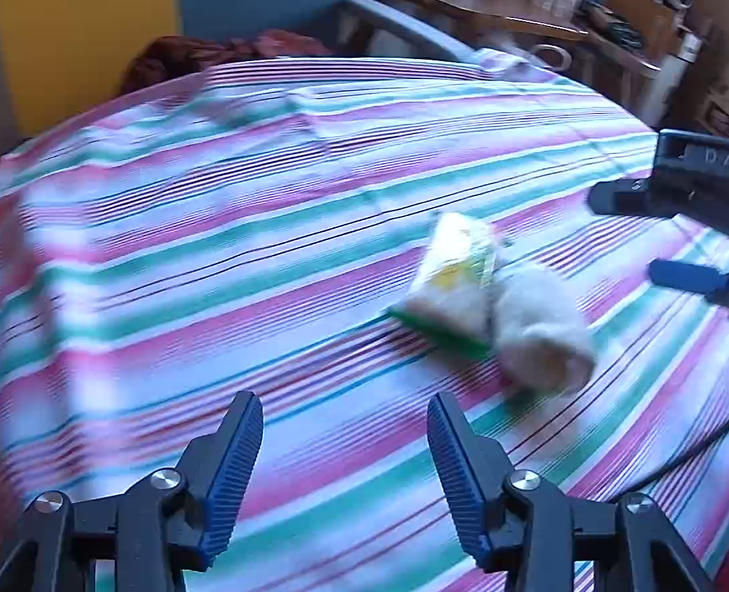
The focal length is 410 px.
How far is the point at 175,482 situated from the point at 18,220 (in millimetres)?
280

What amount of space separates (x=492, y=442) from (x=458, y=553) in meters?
0.11

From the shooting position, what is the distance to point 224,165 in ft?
0.99

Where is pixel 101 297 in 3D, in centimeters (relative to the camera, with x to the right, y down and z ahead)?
(-15.9, 0.1, 21.2)

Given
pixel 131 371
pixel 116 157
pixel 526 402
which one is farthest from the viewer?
pixel 116 157

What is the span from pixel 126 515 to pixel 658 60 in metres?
2.28

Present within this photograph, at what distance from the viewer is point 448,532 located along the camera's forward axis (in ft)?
0.54

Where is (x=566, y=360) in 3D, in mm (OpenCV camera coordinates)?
(102, 33, 187)

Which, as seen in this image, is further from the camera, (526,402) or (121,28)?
(121,28)

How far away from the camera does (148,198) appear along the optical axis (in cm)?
26.9

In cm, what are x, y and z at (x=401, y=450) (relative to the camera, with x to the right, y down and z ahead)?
(1.8, 7.5, 18.8)

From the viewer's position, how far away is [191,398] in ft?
0.61

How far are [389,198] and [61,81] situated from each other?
756mm

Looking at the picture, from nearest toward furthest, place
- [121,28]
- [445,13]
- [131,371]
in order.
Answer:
1. [131,371]
2. [121,28]
3. [445,13]

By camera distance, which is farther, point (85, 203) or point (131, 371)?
point (85, 203)

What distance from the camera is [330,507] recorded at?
16.6cm

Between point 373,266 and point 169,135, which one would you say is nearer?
point 373,266

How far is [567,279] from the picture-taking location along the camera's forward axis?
0.28 metres

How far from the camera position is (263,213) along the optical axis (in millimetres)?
275

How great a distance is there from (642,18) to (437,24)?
1429 millimetres

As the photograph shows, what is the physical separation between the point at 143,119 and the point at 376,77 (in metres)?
0.27

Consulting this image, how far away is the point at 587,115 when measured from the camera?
1.600ft

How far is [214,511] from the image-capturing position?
0.07 metres
